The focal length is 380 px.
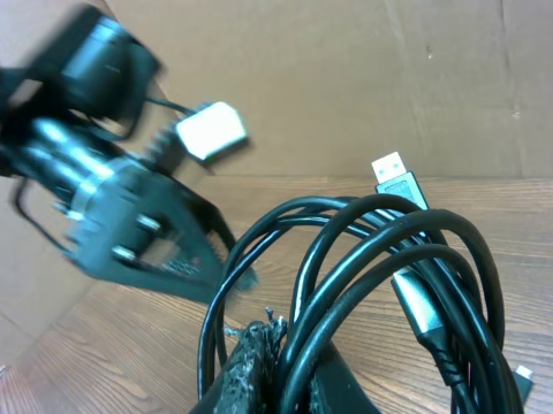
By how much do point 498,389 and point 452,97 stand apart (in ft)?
1.76

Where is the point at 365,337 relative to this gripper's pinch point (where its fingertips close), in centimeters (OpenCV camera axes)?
(11.4, 13.9, 39.4)

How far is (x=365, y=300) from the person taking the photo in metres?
0.53

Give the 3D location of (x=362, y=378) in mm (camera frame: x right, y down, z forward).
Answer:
(105, 210, 449)

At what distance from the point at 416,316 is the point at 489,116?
20.86 inches

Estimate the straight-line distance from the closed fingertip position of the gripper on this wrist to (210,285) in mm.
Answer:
126

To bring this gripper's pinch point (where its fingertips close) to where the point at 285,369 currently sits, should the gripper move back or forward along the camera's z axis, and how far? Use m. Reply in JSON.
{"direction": "back", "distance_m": 0.021}

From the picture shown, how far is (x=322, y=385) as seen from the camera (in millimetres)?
62

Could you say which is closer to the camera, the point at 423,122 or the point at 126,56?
the point at 126,56

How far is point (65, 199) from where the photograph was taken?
254mm

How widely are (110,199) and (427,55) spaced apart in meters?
0.50

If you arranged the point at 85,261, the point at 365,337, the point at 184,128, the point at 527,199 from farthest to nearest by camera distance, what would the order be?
1. the point at 527,199
2. the point at 365,337
3. the point at 184,128
4. the point at 85,261

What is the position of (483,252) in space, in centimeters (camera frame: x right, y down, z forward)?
(7.1, 1.6, 12.4)

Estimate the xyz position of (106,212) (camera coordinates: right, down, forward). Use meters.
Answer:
(-0.090, 0.003, 0.203)

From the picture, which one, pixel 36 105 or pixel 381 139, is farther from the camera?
pixel 381 139

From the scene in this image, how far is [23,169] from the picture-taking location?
266 mm

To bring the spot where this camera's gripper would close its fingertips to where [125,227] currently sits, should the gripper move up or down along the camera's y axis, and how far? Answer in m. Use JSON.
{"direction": "up", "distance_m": 0.023}

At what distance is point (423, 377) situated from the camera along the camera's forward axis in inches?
16.31

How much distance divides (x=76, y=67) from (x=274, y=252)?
0.52 meters

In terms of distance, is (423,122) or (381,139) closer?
(423,122)

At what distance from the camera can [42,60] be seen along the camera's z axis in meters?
0.25

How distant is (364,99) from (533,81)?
10.10 inches

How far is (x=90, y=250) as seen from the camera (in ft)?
0.66

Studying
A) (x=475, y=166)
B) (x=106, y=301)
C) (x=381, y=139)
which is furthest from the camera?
(x=106, y=301)

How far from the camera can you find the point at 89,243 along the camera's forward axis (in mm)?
200

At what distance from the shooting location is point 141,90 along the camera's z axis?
0.28 meters

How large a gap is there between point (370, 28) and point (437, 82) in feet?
0.43
